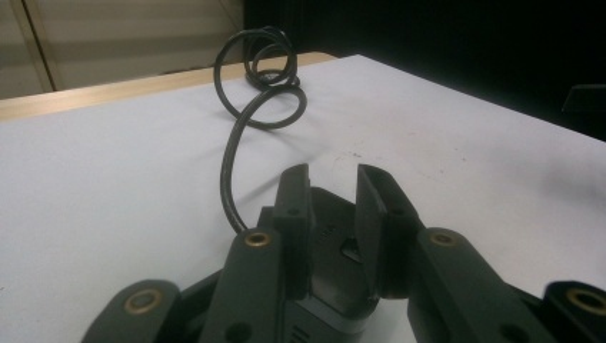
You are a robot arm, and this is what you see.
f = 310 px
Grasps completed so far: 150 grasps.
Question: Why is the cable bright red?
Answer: It isn't red; it's dark grey or black.

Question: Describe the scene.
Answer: A dark gripper reaches over a white tabletop, with a dark device between its fingers. A coiled cable runs from near the device towards the back of the table. Behind it are a pale panelled surface on the left and a black area on the right.

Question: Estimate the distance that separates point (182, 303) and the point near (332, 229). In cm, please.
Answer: 9.2

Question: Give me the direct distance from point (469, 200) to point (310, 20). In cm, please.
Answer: 107.0

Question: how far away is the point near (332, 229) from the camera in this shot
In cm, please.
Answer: 14.6

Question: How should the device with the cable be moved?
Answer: Grip its body gently and leave enough slack so the cable isn't pulled.

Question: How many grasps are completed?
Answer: 150 grasps.

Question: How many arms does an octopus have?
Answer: An octopus has eight arms.

